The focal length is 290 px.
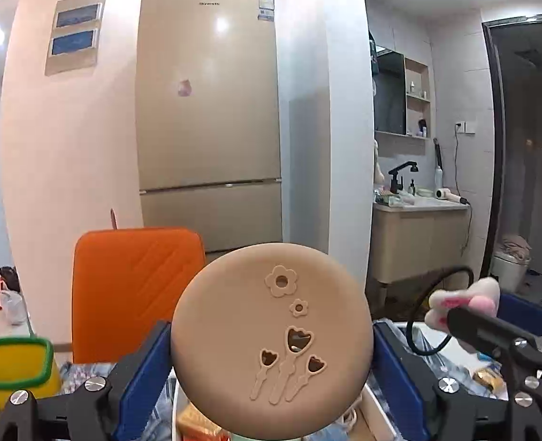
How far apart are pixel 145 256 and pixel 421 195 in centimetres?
188.1

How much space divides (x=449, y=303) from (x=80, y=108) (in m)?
1.639

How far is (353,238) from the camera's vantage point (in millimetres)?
1330

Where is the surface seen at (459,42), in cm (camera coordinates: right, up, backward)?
(137.4, 135.2, -152.1)

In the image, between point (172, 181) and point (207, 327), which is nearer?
point (207, 327)

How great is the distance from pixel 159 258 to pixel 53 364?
34.4 centimetres

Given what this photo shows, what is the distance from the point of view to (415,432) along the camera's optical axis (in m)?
0.060

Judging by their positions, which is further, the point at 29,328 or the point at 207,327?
the point at 29,328

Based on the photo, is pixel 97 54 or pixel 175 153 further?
pixel 97 54

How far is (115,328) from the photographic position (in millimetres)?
591

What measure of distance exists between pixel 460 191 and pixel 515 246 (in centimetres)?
71.8

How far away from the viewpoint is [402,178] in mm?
1836

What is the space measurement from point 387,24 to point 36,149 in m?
2.349

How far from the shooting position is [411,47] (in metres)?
1.729

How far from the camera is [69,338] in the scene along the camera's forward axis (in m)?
1.378

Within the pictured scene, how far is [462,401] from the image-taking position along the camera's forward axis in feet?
0.192

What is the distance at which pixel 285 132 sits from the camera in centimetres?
160.1

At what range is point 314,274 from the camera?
114mm

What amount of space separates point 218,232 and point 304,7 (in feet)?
4.051

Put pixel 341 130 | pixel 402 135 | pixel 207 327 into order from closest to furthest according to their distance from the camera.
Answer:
pixel 207 327
pixel 341 130
pixel 402 135

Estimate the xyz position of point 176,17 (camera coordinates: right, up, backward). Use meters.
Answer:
(-0.336, 0.746, -0.836)

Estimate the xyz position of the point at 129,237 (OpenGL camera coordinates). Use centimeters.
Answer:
(-32.1, -3.3, -61.0)

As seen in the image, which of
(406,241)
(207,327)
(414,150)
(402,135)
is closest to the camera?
(207,327)
